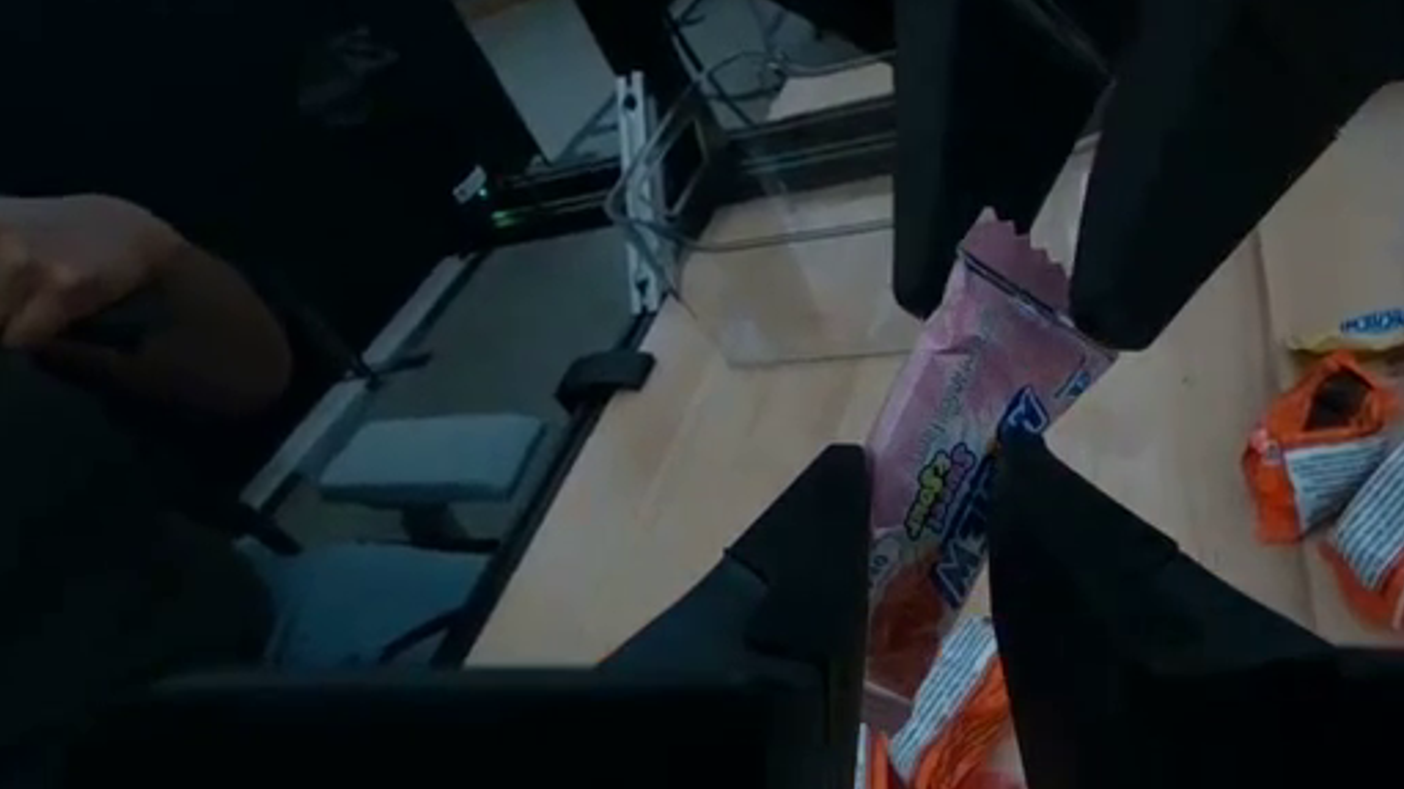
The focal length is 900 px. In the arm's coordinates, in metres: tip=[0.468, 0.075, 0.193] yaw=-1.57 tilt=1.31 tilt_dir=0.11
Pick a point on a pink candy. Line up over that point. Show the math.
Pink candy: pixel (963, 441)
Where the gripper would land: (903, 473)
Gap right in the image ≈ 0.008 m
Gap up in the image ≈ 0.003 m
Image right, in the arm's axes = (cos(yaw), sin(yaw)) = (cos(-1.57), sin(-1.57)) = (0.001, -1.000)
Image up, in the arm's axes = (-sin(yaw), cos(yaw)) = (1.000, 0.001)
Move = gap right × image right + gap up × image up = 0.008 × (0.001, -1.000) + 0.003 × (1.000, 0.001) = (0.003, -0.008) m
Goal = tip + move = (0.468, 0.075) + (0.003, -0.008) = (0.471, 0.067) m
Length of the move = √(0.003² + (-0.008)²) = 0.009 m
Lined up to begin with (within 0.02 m)? 0.009 < 0.02, so yes
